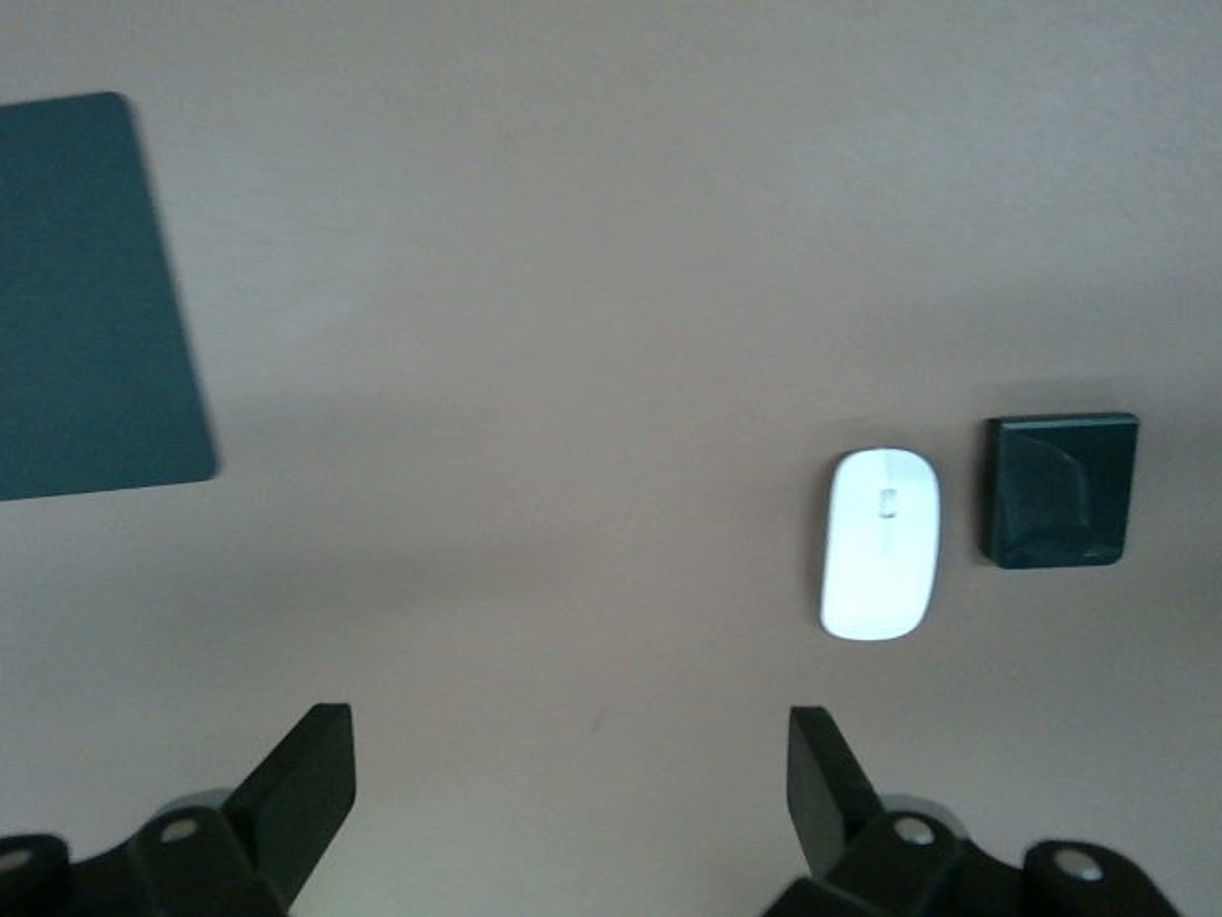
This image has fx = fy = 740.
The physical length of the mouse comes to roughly 11.0 cm.
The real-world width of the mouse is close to 6.0 cm.
